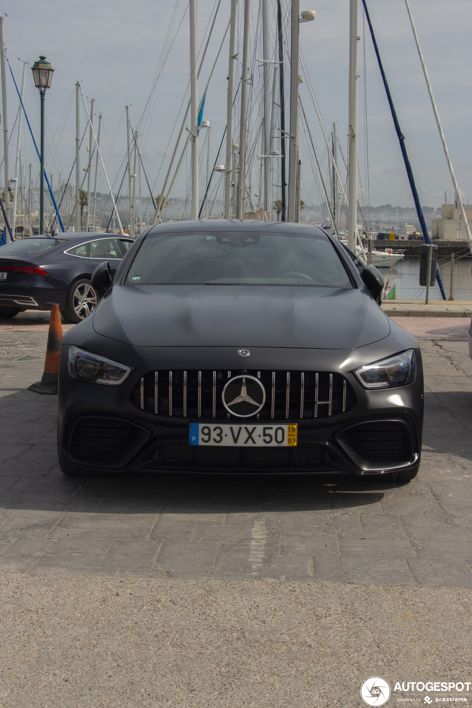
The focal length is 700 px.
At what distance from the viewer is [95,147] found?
1768 inches

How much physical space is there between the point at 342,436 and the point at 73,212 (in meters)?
68.8

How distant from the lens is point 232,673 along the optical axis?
7.10 feet

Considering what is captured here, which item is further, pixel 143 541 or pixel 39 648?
pixel 143 541

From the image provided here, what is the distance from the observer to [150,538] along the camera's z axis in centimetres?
319

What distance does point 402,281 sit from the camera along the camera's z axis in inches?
2012

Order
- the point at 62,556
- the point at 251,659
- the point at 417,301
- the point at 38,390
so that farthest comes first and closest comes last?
1. the point at 417,301
2. the point at 38,390
3. the point at 62,556
4. the point at 251,659

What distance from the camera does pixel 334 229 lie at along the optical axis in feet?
75.3

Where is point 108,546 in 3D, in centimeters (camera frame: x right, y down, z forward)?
(-57, 86, 311)

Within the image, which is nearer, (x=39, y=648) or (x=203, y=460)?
(x=39, y=648)

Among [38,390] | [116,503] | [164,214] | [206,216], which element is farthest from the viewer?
[206,216]

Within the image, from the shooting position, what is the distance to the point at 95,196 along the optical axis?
47125 mm

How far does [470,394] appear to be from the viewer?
666 cm

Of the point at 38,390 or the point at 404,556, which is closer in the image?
the point at 404,556

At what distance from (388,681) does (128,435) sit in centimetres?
181

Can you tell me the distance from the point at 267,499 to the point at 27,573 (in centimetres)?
136

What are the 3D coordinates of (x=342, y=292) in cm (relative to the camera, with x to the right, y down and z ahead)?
(67, -39, 440)

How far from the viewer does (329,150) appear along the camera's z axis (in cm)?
2466

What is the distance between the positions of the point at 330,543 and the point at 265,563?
0.38 m

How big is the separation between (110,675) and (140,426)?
4.77ft

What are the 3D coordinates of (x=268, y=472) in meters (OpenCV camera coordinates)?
(0.16, 0.59, 3.48)

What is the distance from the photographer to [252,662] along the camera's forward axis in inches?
87.7

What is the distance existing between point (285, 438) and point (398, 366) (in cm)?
72
